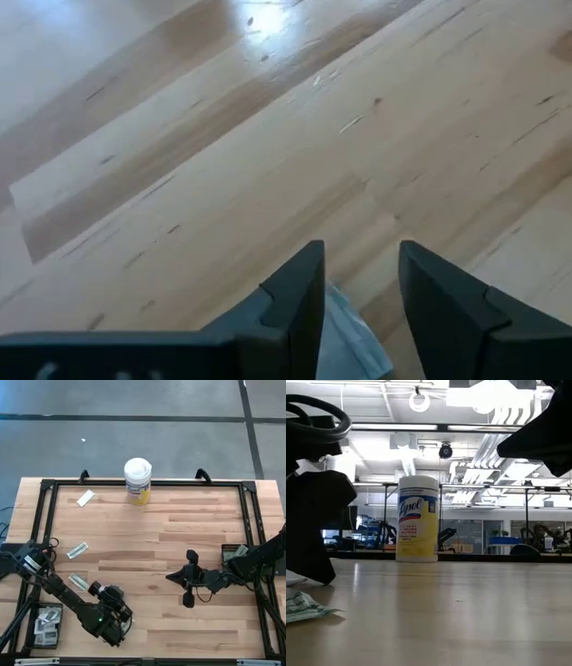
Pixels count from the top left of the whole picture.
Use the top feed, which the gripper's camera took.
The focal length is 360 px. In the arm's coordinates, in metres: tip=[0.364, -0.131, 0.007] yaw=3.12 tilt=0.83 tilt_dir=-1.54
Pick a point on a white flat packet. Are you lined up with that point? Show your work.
White flat packet: at (348, 346)
Where the gripper would land if lowered straight down: (366, 261)
Offset right in the picture: about -0.006 m
Offset up in the picture: about -0.025 m
Picture right, in the arm's axes = (cos(yaw), sin(yaw)) = (cos(3.12), sin(3.12)) = (-1.000, 0.022)
Picture up, in the arm's axes = (-sin(yaw), cos(yaw)) = (-0.022, -1.000)
Move = offset right * picture right + offset up * picture up = -0.006 * (-1.000, 0.022) + (-0.025) * (-0.022, -1.000) = (0.007, 0.025) m
Target = tip + move = (0.364, -0.131) + (0.007, 0.025) = (0.371, -0.106) m
Length of the move = sqrt(0.007^2 + 0.025^2) = 0.026 m
Lined up (within 0.02 m)? 0.026 >= 0.02, so no
